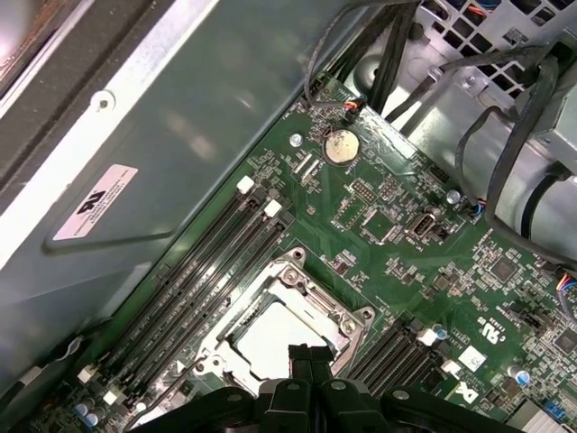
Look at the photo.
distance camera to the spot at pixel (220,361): 21.7 cm
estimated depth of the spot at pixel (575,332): 21.4 cm
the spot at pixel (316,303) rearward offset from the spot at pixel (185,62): 11.9 cm
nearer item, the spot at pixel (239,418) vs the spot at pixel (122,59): the spot at pixel (122,59)
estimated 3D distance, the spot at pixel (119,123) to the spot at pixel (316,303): 16.6 cm
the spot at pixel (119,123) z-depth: 7.2 cm
